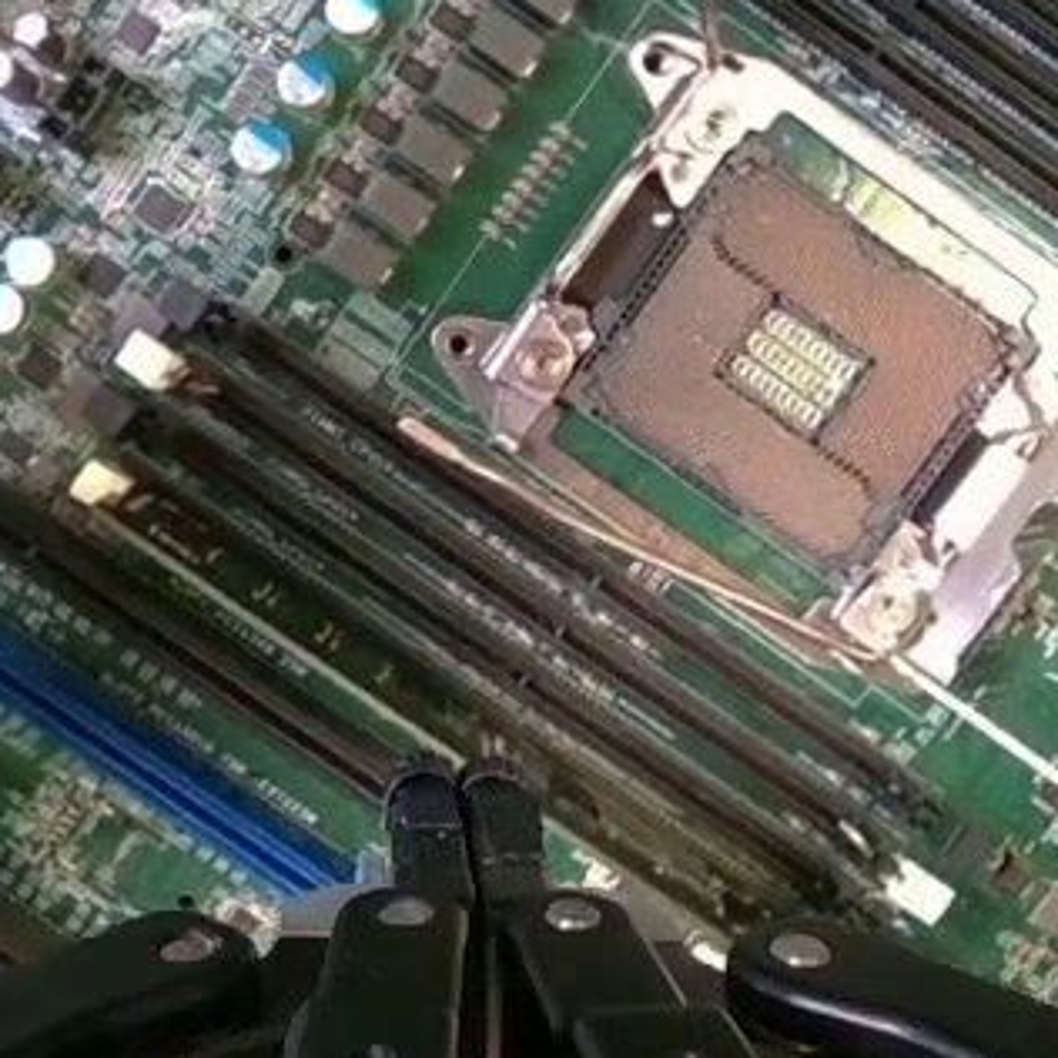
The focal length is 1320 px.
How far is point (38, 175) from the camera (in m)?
0.22
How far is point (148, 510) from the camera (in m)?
0.22
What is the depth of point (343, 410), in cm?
21.5
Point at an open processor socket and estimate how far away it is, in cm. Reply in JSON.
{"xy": [798, 356], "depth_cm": 21.7}
